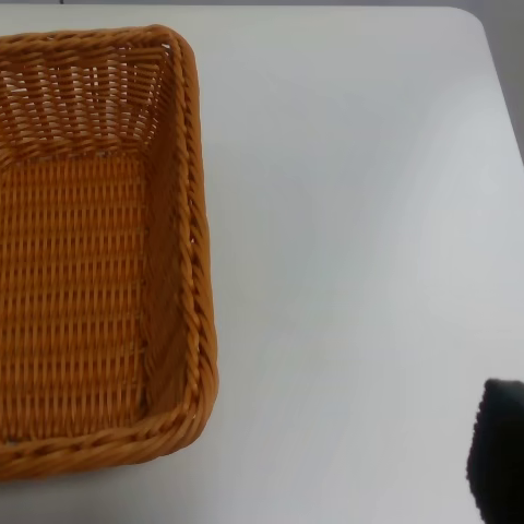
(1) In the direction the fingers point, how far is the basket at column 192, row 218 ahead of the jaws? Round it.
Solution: About 21 cm along the axis.
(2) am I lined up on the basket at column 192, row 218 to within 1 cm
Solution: no
